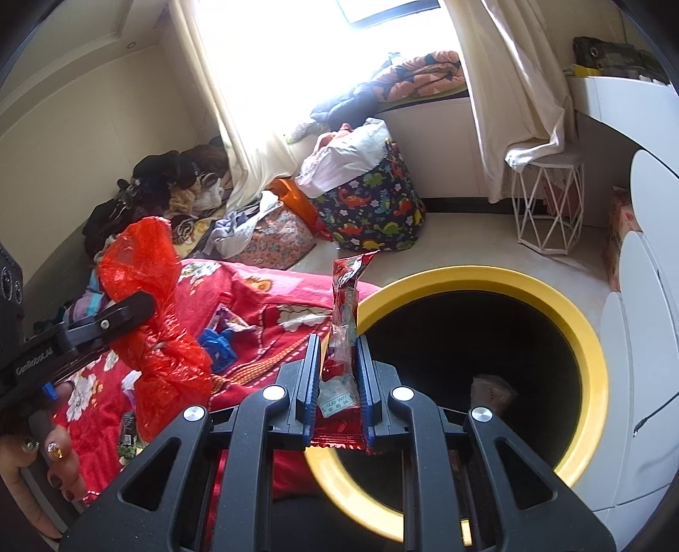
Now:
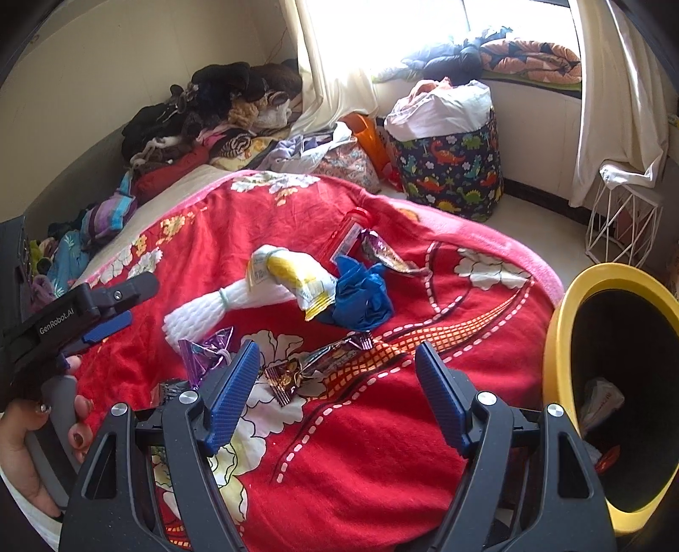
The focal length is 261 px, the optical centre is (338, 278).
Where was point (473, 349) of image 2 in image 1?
[273, 374]
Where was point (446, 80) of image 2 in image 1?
[344, 126]
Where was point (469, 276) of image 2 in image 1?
[283, 324]
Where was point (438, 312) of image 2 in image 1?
[259, 354]
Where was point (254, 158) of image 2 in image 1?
[199, 240]
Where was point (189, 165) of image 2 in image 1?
hidden
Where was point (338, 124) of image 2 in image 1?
[264, 194]
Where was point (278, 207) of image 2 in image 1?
[190, 296]
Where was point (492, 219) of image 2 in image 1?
[420, 241]
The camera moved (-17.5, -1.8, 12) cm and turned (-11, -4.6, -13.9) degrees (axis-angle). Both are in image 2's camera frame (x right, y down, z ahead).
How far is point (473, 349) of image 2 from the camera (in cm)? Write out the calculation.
Same point in image 1: (273, 374)
Lens distortion: too large to triangulate
Depth by eye ≈ 17.7 cm
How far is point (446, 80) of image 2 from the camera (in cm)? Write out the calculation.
Same point in image 1: (344, 126)
Lens distortion: too large to triangulate
Depth by eye ≈ 87.3 cm
